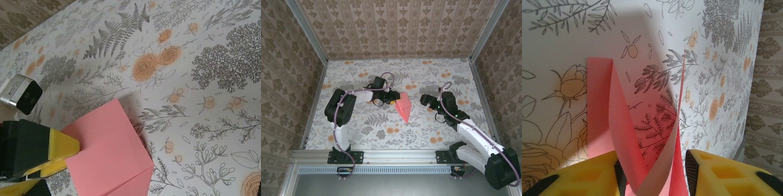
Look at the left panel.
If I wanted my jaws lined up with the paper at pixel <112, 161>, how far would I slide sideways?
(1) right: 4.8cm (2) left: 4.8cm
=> 2
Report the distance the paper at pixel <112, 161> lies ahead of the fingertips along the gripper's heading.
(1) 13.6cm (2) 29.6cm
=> 1
